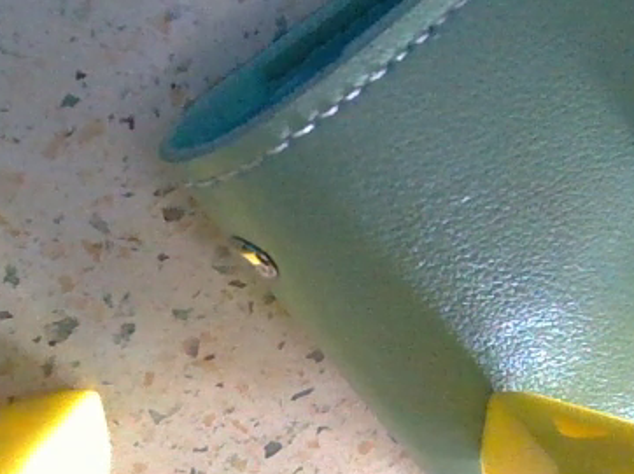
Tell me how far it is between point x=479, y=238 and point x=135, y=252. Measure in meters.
0.042 meters
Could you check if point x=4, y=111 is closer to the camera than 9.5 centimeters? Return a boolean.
true
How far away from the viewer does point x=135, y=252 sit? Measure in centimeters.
8.5 centimeters
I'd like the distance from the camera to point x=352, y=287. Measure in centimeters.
7.9 centimeters
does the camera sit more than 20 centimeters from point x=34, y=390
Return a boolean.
false
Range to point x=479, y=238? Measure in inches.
3.2 inches
